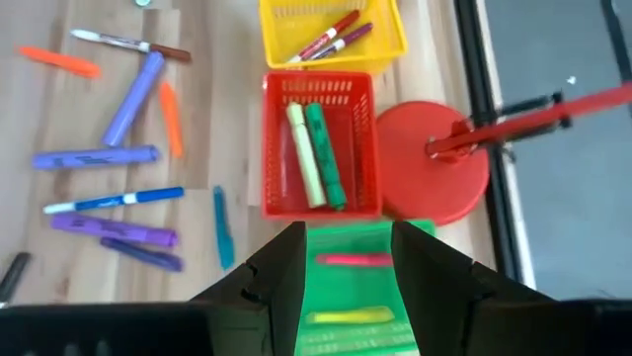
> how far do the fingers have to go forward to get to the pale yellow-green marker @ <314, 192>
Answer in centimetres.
21.5
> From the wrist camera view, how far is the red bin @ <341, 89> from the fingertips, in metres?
0.270
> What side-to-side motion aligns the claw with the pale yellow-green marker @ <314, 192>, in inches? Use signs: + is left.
+0.8
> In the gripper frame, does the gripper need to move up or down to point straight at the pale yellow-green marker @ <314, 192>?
down
